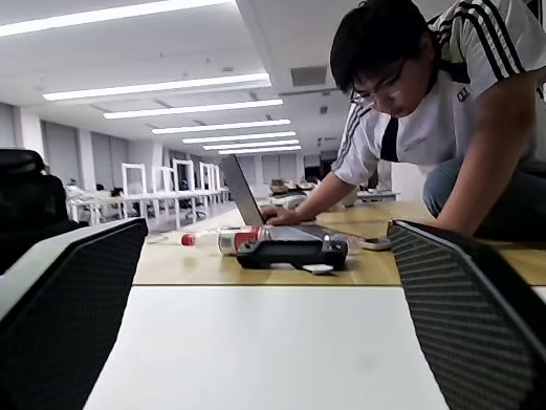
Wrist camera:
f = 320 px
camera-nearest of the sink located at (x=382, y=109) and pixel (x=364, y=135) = Can't see any sink
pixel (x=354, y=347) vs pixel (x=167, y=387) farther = Pixel (x=354, y=347)
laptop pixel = (x=241, y=189)
